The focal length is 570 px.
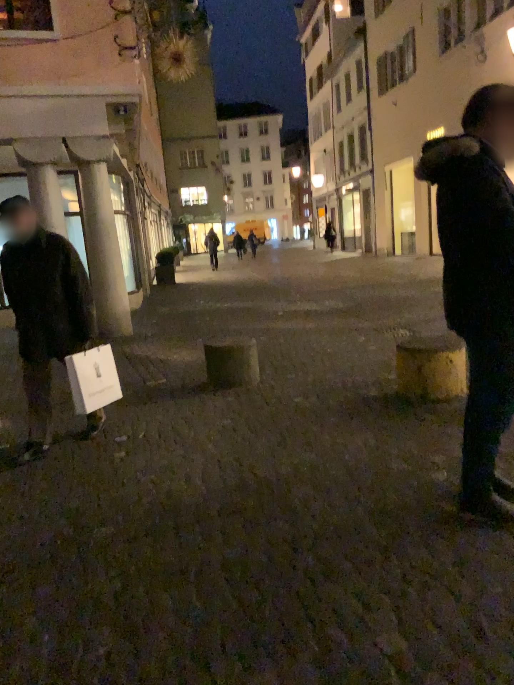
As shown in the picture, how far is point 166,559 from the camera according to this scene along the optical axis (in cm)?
231

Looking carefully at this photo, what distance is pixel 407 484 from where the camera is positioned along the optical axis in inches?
109

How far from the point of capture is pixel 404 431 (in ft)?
11.5

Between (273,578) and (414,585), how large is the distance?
0.51m

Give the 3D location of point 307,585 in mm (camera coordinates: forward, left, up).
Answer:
(2027, -187, -900)

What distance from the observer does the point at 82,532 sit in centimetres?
261

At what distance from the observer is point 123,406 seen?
4.72 m

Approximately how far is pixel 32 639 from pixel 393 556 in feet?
4.32

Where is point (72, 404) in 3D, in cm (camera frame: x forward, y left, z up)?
(397, 129, -49)

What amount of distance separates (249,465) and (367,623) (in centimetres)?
145

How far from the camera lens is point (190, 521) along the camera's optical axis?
261 cm

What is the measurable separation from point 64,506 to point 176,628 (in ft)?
4.22

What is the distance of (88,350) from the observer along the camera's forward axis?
3.96 m

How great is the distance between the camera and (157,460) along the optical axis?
11.2 feet

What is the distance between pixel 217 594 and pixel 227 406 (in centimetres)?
235

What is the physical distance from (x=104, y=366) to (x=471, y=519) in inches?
104

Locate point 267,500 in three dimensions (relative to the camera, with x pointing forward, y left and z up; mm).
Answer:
(2736, -58, -801)

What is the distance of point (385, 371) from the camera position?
4820 millimetres
